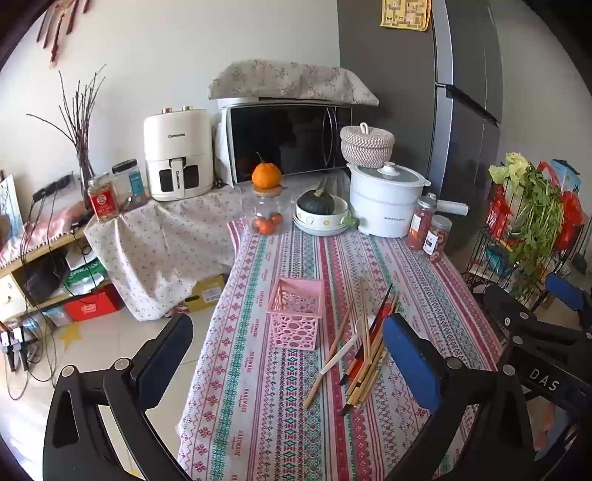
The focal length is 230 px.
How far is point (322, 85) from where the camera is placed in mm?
603

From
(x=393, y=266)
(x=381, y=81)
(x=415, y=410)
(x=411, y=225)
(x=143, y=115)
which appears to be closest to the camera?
(x=415, y=410)

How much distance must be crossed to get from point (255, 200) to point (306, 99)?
0.382m

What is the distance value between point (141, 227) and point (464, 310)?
0.936 meters

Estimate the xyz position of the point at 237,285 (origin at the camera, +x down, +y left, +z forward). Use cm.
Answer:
(7.9, 11.4, 49.1)

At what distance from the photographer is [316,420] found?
25.4 centimetres

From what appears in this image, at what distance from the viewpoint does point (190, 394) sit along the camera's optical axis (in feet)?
0.905

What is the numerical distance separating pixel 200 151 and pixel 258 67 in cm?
32.5

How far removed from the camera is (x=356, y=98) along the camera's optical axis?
659 millimetres

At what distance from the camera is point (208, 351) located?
1.145ft

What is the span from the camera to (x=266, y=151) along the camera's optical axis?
0.678 meters

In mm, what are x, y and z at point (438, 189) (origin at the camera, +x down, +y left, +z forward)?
(-224, -550, 688)

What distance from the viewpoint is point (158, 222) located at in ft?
2.155

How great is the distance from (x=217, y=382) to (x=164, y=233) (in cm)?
55.4

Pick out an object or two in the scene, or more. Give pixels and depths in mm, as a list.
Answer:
- empty pink lattice holder (296,313): 309 mm

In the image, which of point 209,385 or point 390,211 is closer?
point 209,385

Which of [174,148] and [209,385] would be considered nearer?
[209,385]

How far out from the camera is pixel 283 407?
27.4 cm
